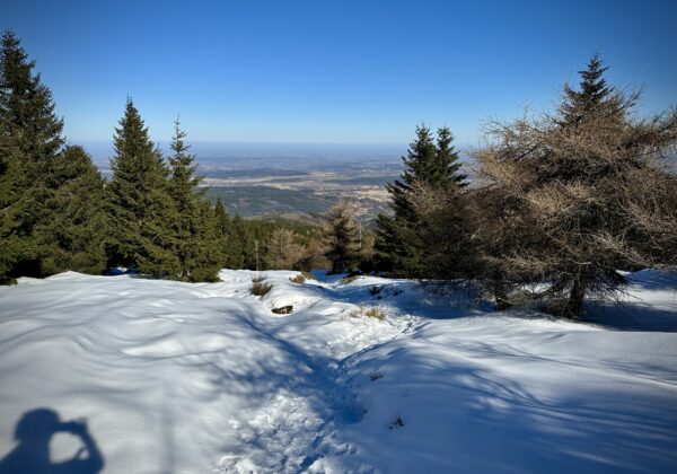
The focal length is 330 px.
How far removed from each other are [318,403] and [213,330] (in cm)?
339

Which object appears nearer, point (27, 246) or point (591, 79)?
point (27, 246)

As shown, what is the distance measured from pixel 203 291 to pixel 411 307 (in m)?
8.11

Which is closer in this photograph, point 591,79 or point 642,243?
point 642,243

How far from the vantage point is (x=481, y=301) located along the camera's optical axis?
12.3m

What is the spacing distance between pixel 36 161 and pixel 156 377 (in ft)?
64.7

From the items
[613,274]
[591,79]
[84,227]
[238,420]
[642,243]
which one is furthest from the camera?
[84,227]

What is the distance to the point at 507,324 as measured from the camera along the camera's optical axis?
8.82m

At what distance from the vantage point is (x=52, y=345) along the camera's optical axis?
521cm

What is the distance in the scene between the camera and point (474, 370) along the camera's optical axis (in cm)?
537

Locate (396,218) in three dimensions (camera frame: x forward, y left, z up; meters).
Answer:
(24.75, -4.37, 1.40)

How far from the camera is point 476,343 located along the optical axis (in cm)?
727

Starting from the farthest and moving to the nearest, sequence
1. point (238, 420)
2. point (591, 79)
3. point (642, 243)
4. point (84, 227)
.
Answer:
point (84, 227) > point (591, 79) > point (642, 243) > point (238, 420)

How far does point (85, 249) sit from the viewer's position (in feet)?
66.8

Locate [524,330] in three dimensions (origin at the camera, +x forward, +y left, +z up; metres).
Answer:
(8.05, -4.54, -2.28)

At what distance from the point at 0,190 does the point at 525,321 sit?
53.5 feet

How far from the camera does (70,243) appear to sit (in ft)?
65.3

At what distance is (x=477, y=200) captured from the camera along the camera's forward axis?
33.2ft

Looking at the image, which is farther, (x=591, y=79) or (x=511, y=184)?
(x=591, y=79)

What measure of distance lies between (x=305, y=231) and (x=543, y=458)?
74226 millimetres

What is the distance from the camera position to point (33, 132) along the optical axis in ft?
59.1

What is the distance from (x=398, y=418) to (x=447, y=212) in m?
7.60

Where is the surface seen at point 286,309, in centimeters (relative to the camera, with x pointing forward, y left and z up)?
(1166, 186, -258)
